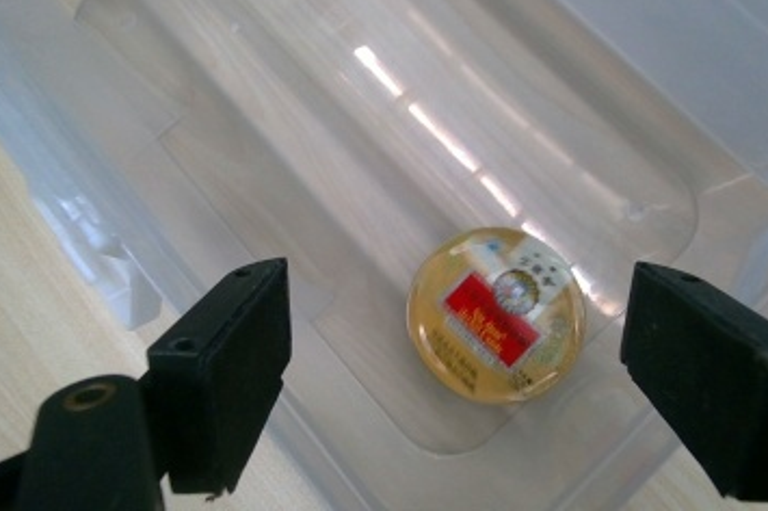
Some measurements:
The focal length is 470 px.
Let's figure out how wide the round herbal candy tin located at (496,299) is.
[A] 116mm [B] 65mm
[B]

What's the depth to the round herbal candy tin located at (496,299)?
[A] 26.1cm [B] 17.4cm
[B]

